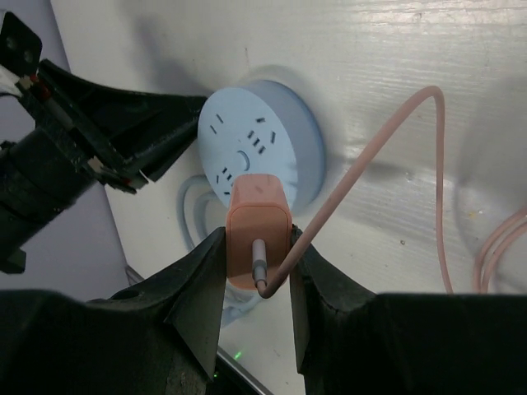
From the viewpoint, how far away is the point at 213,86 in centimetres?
26.1

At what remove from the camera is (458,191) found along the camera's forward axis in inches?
6.35

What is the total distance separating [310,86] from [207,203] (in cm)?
17.9

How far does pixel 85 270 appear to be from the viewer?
576mm

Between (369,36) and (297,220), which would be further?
(297,220)

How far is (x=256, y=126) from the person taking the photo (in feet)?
0.674

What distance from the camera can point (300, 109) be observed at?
0.667 feet

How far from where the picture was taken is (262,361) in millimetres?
61

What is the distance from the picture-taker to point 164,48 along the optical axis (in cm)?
28.8

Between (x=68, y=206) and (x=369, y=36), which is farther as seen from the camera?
(x=68, y=206)

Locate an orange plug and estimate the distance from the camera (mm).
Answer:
[259, 215], 130 mm

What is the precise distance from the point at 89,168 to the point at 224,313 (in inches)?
7.74

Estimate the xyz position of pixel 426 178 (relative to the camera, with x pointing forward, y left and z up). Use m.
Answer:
(0.170, -0.082, 0.009)

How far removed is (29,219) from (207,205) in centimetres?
15.0

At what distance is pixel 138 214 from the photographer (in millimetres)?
486

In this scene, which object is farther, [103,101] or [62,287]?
[62,287]

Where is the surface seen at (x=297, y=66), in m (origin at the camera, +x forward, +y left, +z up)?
(0.199, -0.017, 0.080)

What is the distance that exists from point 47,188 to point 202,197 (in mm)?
136
